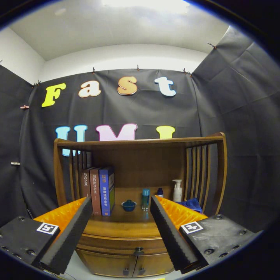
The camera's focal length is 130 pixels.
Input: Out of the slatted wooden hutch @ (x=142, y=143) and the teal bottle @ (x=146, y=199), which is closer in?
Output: The slatted wooden hutch is closest.
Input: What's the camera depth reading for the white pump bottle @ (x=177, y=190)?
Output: Maybe 0.563 m.
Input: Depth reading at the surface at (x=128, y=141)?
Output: Around 0.344 m.
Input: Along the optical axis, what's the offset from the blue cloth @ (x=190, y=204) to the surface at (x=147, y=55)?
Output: Just about 1.153 m.
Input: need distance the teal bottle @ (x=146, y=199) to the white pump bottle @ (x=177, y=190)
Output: Close to 0.162 m.
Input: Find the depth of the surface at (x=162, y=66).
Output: It's roughly 1.491 m from the lens.
